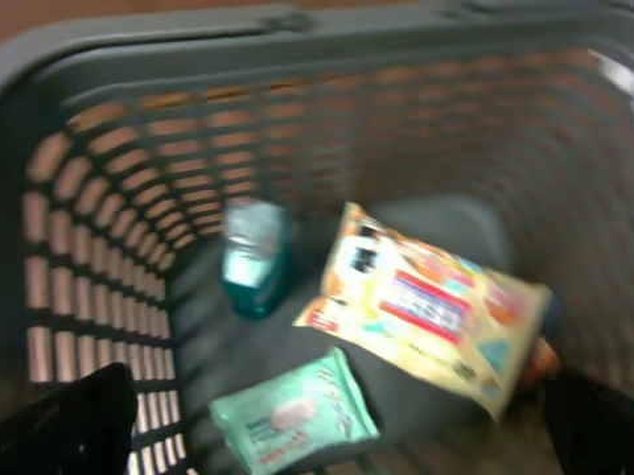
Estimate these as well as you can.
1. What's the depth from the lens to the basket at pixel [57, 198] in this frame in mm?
It's about 248 mm away.
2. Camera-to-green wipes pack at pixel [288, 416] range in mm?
Close to 370 mm.
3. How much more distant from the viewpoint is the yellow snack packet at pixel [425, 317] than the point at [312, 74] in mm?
Something like 132 mm.
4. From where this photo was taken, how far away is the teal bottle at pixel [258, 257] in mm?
The camera is 293 mm from the teal bottle at pixel [258, 257].
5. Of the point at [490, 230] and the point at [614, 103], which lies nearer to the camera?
The point at [614, 103] is the nearer one.
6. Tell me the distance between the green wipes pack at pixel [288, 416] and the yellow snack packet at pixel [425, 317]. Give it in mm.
~150 mm
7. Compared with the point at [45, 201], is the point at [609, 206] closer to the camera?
no
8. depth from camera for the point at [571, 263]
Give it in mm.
It's roughly 380 mm from the lens.
